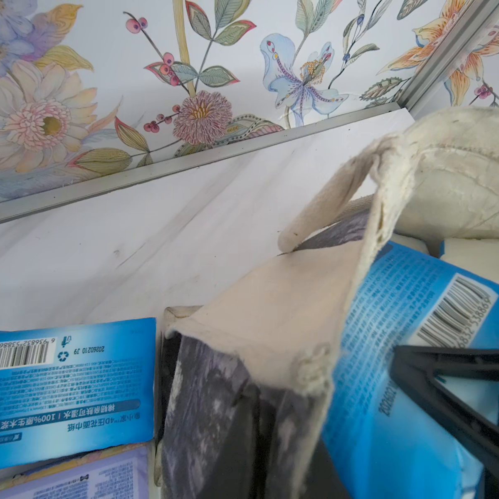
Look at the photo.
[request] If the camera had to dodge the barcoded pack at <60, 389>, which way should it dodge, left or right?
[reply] right
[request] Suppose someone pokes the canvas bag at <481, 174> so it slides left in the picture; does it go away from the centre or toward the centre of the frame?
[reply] toward the centre
